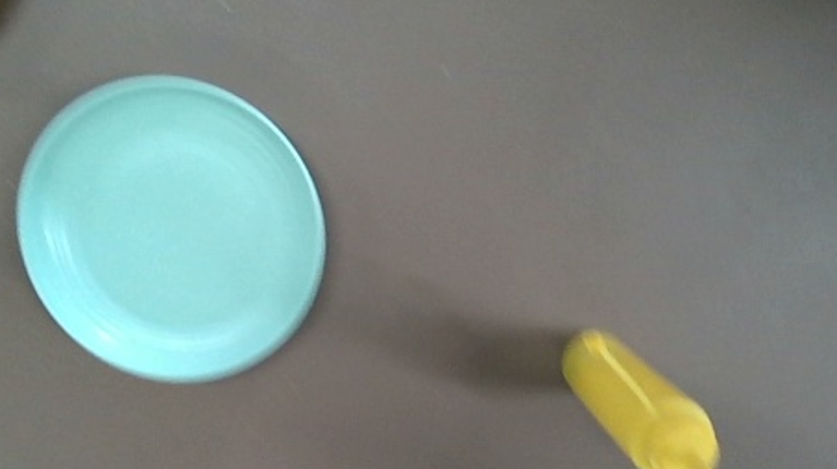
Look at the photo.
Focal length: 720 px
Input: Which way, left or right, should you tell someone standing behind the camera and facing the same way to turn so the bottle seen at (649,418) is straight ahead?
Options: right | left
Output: right
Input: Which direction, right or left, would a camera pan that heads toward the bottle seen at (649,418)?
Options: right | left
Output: right
